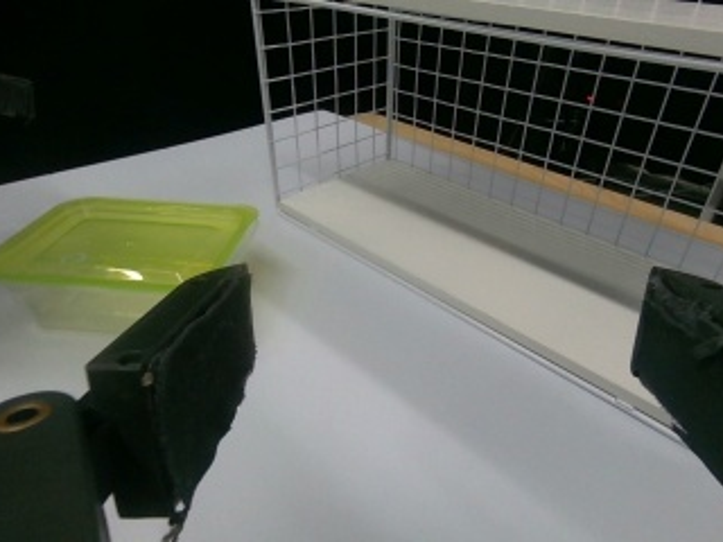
(1) How much distance separates the camera from the rack located at (477, 247)? A rough figure will do.
Solution: 0.40 m
(2) If I'm looking through this camera, how far away is point (222, 197)? A rough figure will do.
Solution: 0.51 m
(3) Point (297, 274) further away than point (91, 95)? (Y/N)
Solution: N
